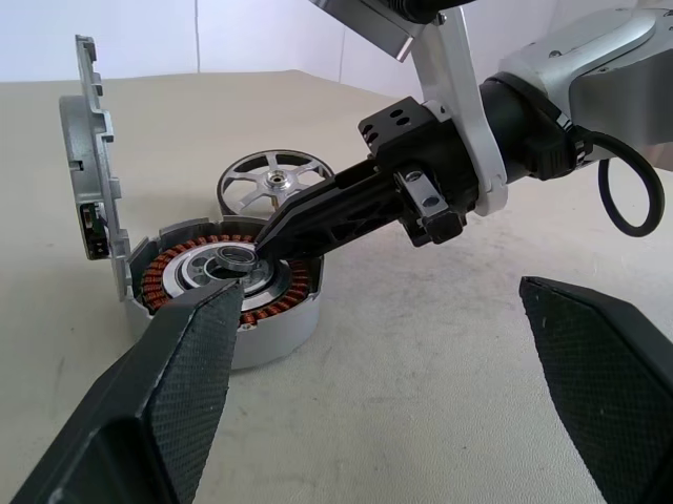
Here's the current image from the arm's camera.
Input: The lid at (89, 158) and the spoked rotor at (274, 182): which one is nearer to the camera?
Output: lid
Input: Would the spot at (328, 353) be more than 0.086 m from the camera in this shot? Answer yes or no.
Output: Yes
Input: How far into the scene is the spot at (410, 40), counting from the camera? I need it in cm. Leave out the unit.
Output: 14.6
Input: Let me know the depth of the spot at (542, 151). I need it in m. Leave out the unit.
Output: 0.165
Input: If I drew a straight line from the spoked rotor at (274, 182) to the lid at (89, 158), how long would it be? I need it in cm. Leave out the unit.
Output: 14.5
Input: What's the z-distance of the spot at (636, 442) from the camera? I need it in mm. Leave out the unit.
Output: 64
